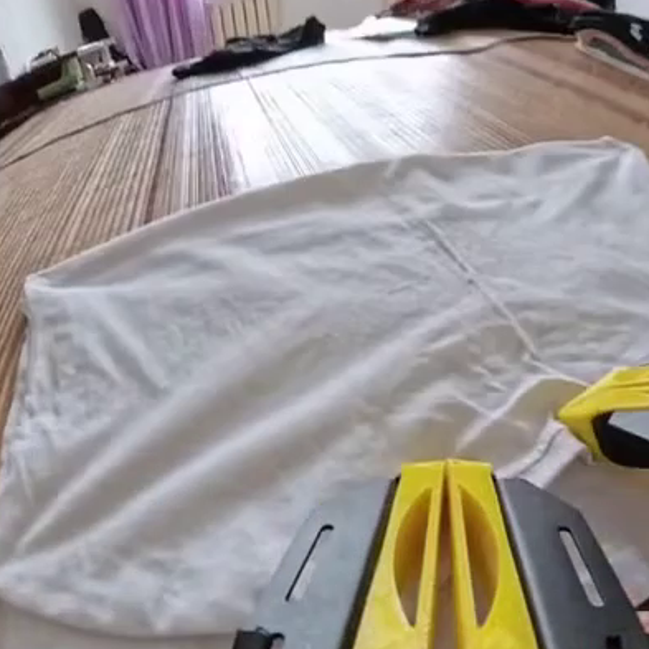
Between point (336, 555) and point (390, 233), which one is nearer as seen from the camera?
point (336, 555)

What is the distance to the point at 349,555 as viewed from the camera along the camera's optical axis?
8.6 cm

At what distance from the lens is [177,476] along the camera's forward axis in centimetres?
22.4

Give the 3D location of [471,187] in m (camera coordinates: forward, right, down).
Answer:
(0.420, 0.127, -0.130)

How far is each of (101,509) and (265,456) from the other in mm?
90

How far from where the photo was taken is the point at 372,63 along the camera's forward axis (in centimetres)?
100.9

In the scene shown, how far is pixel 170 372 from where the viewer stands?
28.6 centimetres

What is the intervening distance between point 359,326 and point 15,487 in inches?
8.84

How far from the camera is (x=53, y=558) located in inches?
7.76

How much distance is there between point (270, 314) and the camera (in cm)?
31.1

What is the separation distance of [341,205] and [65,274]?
256mm

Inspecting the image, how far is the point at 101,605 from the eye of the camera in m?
0.175

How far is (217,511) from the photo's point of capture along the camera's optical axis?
0.673 feet

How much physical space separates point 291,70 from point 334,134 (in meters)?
0.570

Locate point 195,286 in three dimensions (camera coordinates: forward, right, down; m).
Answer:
(0.355, -0.095, -0.031)

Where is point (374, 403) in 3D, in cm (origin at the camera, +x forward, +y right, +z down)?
(23.7, 2.5, 4.0)

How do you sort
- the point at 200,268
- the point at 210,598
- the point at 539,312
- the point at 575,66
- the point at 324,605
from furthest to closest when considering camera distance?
the point at 575,66 > the point at 200,268 > the point at 539,312 > the point at 210,598 > the point at 324,605

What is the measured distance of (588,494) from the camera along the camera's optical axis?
0.562 feet

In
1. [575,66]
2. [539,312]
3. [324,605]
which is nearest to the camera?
[324,605]

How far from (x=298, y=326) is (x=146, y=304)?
0.130 metres

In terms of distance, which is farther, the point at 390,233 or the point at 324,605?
the point at 390,233

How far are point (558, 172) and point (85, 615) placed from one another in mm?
521

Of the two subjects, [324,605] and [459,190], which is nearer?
[324,605]
